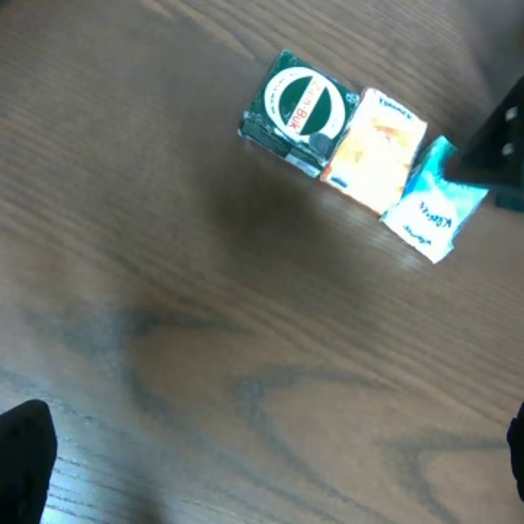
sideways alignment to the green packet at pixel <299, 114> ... Right: 14 mm
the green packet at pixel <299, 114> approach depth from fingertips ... 246 mm
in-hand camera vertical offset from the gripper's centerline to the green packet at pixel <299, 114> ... Up: 24 mm
